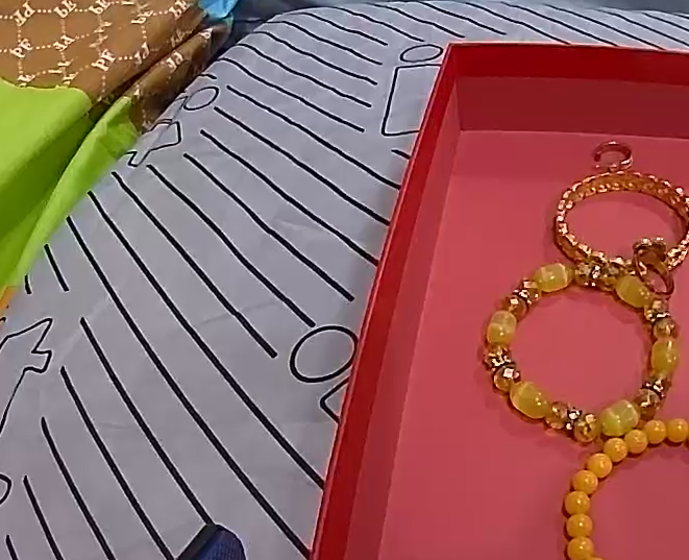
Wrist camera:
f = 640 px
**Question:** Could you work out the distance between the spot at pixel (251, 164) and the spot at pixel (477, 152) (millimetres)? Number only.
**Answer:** 118

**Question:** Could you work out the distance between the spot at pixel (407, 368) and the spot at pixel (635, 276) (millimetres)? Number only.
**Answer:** 91

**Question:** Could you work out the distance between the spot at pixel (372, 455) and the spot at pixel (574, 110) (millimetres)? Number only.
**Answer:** 195

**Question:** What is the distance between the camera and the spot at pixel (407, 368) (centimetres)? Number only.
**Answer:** 21.4

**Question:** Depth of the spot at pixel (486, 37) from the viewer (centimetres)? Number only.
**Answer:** 38.7

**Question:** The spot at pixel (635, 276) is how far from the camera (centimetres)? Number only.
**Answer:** 21.8

